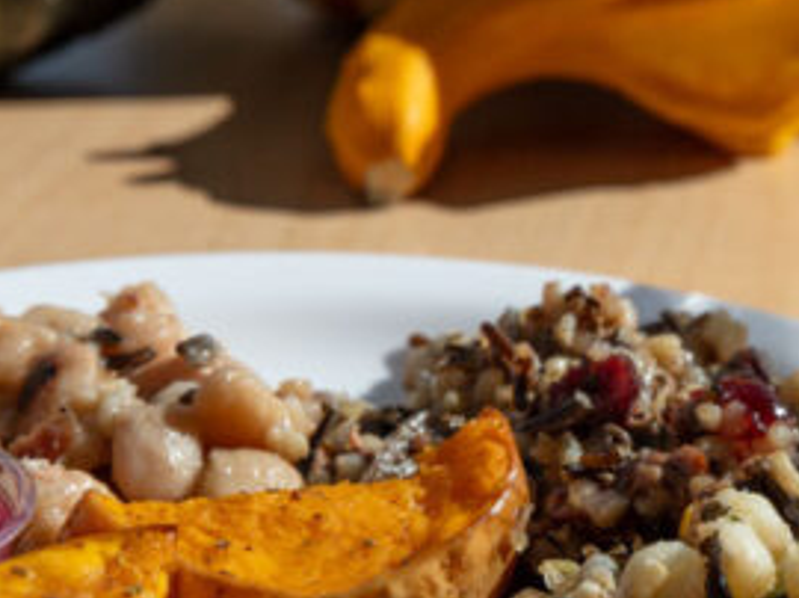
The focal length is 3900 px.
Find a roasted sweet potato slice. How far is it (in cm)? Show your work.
Pixel: (356, 543)
Opposite edges: (96, 519), (528, 513)
Size in pixels = sqrt((528 - 96)^2 + (519 - 513)^2) = 432 px
Physical size ≈ 7.0 cm
Depth = focal length * physical size / size in pixels = 3900 * 7.0 / 432 = 63.2 cm
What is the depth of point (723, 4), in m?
0.847
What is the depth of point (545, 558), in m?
0.659
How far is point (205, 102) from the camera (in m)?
0.914
